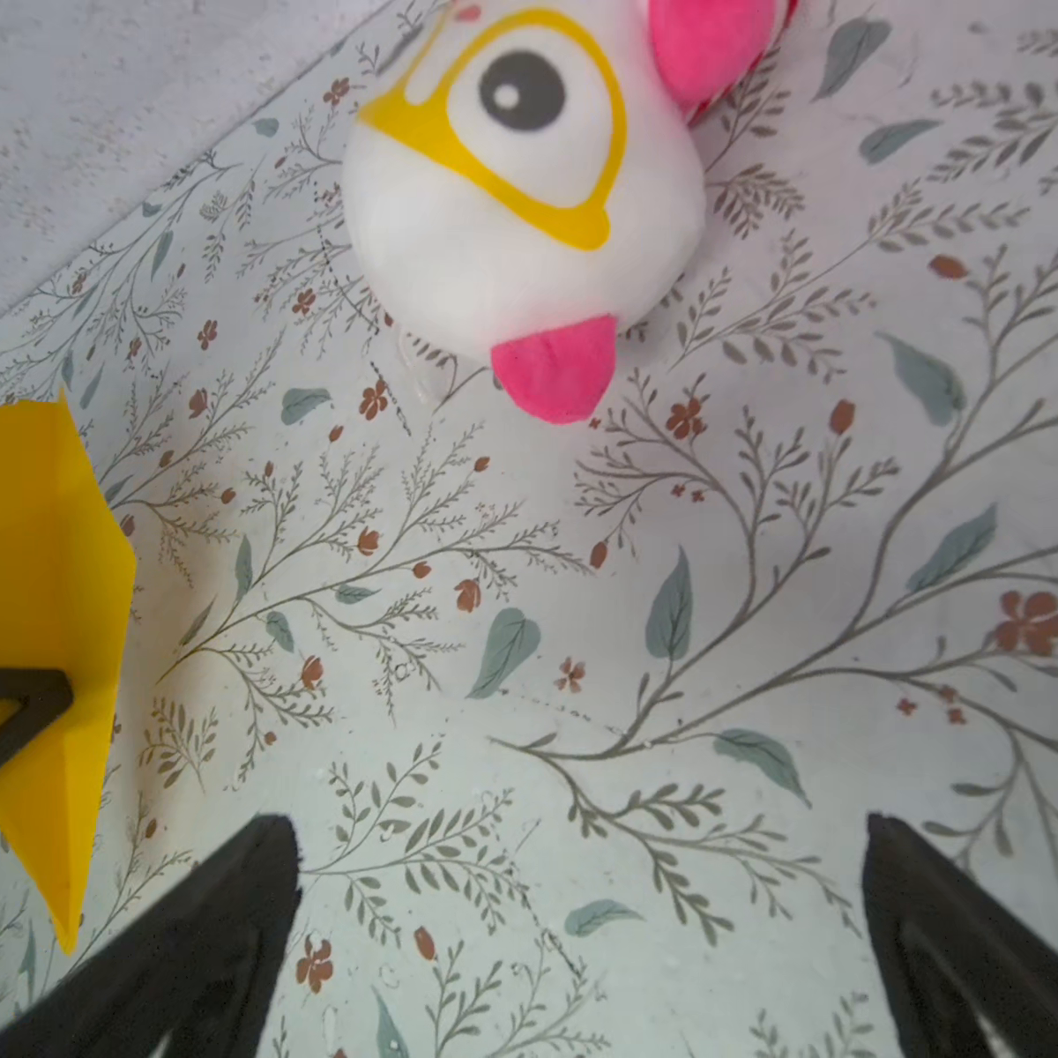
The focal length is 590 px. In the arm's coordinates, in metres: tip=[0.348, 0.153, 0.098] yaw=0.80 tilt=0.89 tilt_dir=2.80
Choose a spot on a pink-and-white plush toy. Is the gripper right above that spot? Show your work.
Pink-and-white plush toy: pixel (518, 183)
Where the gripper would land: (713, 794)
Error right in the picture ≈ -0.018 m
Error up in the picture ≈ 0.140 m
Picture right, in the arm's axes = (cos(yaw), sin(yaw)) = (cos(0.80), sin(0.80)) = (0.697, 0.717)
Picture up, in the arm's axes = (-sin(yaw), cos(yaw)) = (-0.717, 0.697)
Move = error right × picture right + error up × picture up = -0.018 × (0.697, 0.717) + 0.140 × (-0.717, 0.697) = (-0.113, 0.085) m
Target = tip + move = (0.348, 0.153) + (-0.113, 0.085) = (0.235, 0.238) m
Length of the move = √((-0.113)² + 0.085²) = 0.141 m
Lined up (within 0.02 m)? 0.141 ≥ 0.02, so no
